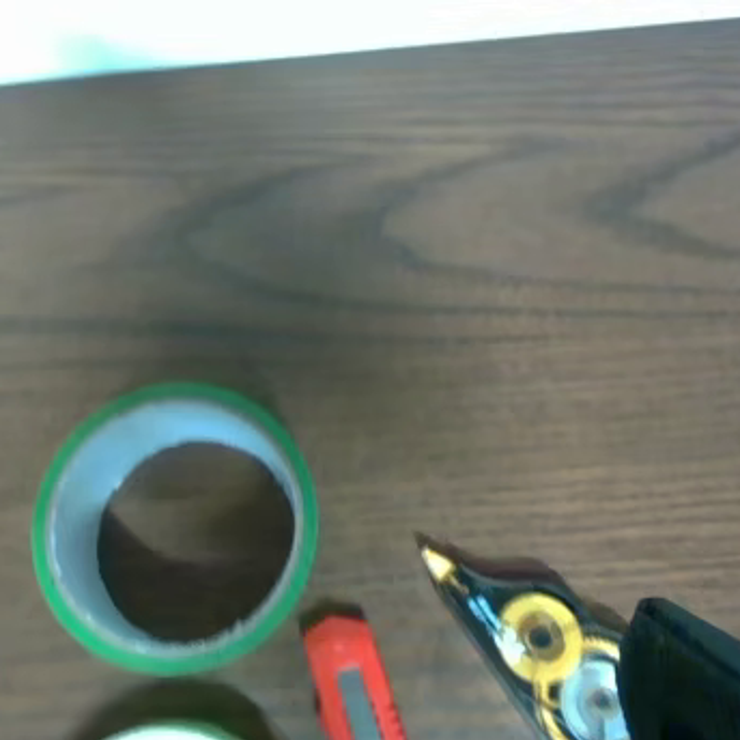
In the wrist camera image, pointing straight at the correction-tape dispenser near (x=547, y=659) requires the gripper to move down.
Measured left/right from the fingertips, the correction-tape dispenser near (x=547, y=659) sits 3.1 in to the right.
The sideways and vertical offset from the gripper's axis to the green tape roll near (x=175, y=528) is 1.6 in to the left and 3.0 in down.
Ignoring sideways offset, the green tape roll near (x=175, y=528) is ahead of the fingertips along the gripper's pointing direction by 4.7 in.
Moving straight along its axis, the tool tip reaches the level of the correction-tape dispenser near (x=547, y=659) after 3.4 in.
